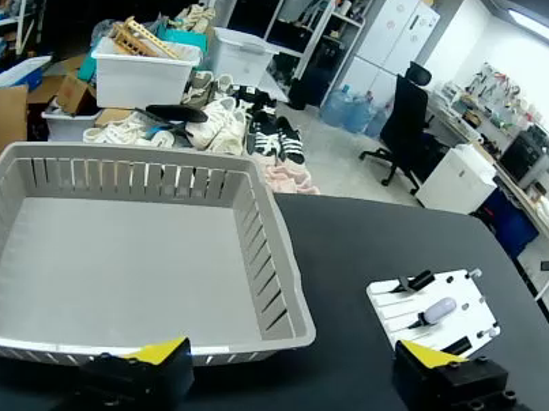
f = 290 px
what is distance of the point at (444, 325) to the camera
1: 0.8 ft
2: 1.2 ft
2

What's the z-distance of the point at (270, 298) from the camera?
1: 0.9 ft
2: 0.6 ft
1

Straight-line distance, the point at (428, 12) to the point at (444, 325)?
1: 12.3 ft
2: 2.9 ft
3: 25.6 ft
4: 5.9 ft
1

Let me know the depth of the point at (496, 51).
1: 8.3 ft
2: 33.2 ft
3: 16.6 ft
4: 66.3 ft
1

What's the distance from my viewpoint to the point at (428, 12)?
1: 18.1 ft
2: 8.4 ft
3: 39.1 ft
2

